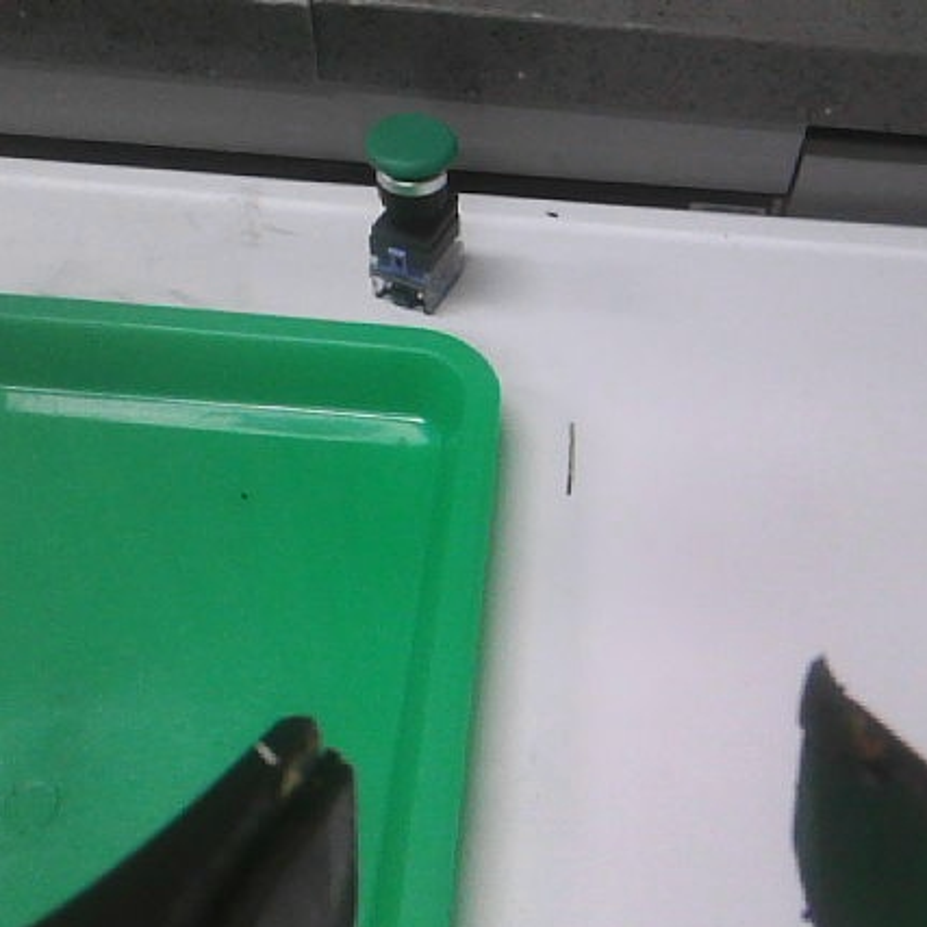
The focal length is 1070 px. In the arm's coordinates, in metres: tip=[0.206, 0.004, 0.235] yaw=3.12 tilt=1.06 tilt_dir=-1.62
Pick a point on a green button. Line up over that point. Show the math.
Green button: at (411, 146)
Where the gripper would land: below the image
Gap right in the image ~ -0.052 m
Gap up in the image ~ 0.329 m
Image right, in the arm's axes = (cos(yaw), sin(yaw)) = (cos(3.12), sin(3.12)) = (-1.000, 0.022)
Image up, in the arm's axes = (-sin(yaw), cos(yaw)) = (-0.022, -1.000)
Move = gap right * image right + gap up * image up = -0.052 * (-1.000, 0.022) + 0.329 * (-0.022, -1.000) = (0.045, -0.330) m
New position = tip + move = (0.206, 0.004) + (0.045, -0.330) = (0.251, -0.326) m
Length of the move = sqrt(0.045**2 + (-0.330)**2) = 0.333 m
Lined up to begin with (within 0.02 m)? 0.333 >= 0.02, so no
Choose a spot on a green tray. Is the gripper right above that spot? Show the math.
Green tray: at (159, 530)
Where the gripper would land: below the image
Gap right in the image ~ -0.139 m
Gap up in the image ~ 0.193 m
Image right, in the arm's axes = (cos(yaw), sin(yaw)) = (cos(3.12), sin(3.12)) = (-1.000, 0.022)
Image up, in the arm's axes = (-sin(yaw), cos(yaw)) = (-0.022, -1.000)
Move = gap right * image right + gap up * image up = -0.139 * (-1.000, 0.022) + 0.193 * (-0.022, -1.000) = (0.135, -0.196) m
New position = tip + move = (0.206, 0.004) + (0.135, -0.196) = (0.341, -0.192) m
Length of the move = sqrt(0.135**2 + (-0.196)**2) = 0.238 m
Lined up (within 0.02 m)? 0.238 >= 0.02, so no
